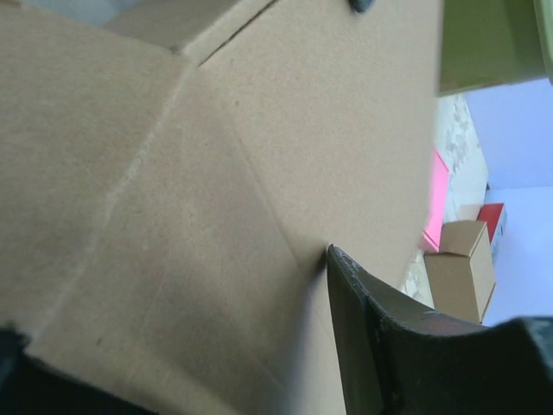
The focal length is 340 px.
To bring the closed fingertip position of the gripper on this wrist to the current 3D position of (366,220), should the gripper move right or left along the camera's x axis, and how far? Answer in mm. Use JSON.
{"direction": "right", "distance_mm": 45}

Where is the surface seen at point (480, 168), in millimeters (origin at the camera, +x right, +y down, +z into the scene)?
(424, -96, 723)

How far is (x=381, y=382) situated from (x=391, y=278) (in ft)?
0.554

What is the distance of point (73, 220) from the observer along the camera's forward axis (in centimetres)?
6.0

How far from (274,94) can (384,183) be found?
11.1 centimetres

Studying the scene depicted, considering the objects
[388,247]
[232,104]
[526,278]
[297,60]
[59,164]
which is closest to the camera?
[59,164]

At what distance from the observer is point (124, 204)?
6.6cm

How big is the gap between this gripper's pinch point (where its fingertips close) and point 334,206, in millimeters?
31

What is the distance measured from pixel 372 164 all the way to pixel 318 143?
5.7 centimetres

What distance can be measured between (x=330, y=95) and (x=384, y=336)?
9.7cm

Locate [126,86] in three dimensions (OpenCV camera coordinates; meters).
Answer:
(-0.033, -0.027, 0.071)

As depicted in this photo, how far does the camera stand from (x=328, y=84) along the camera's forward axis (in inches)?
5.14

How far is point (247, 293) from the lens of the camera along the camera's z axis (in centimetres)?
10.1

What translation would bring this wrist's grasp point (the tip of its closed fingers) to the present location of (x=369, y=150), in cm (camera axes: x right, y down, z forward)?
(4.4, -4.9, 2.1)

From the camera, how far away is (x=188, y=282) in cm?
8.1

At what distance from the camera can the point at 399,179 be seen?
8.56 inches

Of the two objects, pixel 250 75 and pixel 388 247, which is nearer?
pixel 250 75

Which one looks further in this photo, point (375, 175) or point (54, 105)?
point (375, 175)

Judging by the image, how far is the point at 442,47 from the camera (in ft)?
1.092

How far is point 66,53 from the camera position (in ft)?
0.231

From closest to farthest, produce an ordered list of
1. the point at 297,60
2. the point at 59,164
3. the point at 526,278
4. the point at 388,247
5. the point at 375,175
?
1. the point at 59,164
2. the point at 297,60
3. the point at 375,175
4. the point at 388,247
5. the point at 526,278

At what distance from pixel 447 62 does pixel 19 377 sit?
40.4 centimetres

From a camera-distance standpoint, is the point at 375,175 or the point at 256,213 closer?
the point at 256,213

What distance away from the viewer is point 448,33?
1.048 feet

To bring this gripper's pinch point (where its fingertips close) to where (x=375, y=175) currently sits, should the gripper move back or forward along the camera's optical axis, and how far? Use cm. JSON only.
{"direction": "forward", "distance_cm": 3.0}

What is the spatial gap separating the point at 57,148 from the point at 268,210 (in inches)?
2.31

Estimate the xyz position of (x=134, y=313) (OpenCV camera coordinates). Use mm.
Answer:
(-30, 20, 68)
